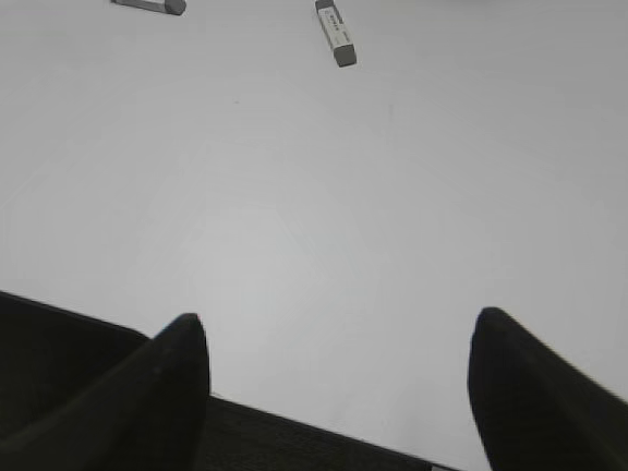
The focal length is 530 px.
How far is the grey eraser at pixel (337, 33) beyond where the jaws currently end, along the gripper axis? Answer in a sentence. To be level with the grey eraser at pixel (337, 33), the gripper must still advance 35.5 centimetres.
